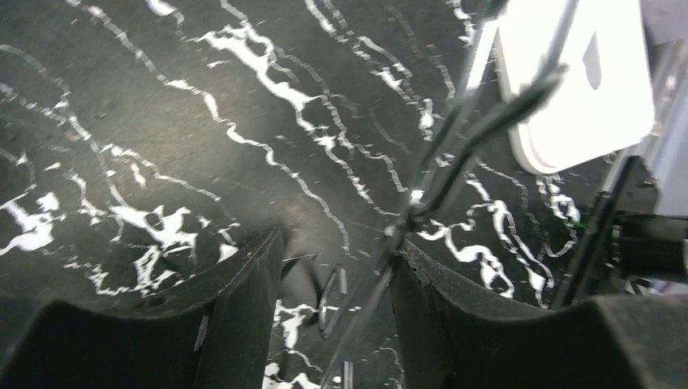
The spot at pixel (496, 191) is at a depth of 11in.
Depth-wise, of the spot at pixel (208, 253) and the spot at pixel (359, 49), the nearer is the spot at pixel (208, 253).
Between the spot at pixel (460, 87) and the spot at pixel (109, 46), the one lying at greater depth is the spot at pixel (460, 87).
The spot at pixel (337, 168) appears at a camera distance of 8in.
